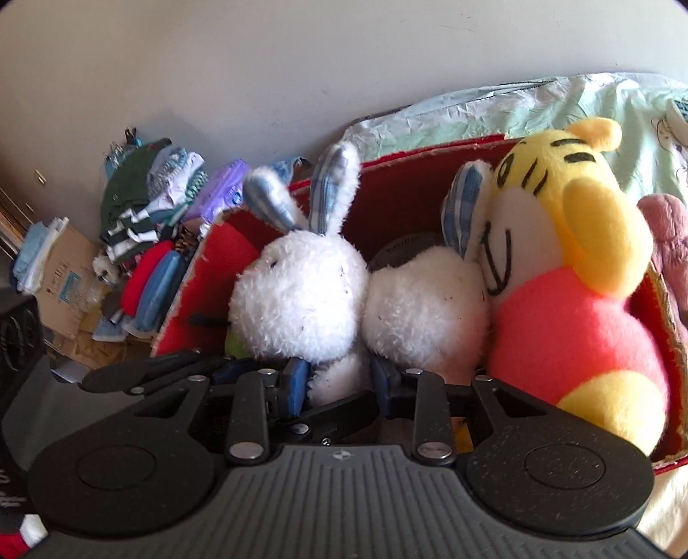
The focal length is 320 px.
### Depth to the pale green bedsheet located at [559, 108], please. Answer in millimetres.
349 millimetres.

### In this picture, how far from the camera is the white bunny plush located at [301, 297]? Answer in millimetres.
142 millimetres.

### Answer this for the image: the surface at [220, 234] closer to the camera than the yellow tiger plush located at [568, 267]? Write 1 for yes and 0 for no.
0

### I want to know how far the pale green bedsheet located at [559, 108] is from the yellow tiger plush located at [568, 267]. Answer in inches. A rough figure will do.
17 inches.

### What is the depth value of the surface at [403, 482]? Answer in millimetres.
48 millimetres.

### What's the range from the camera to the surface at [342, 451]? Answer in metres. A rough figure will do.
0.06 metres.

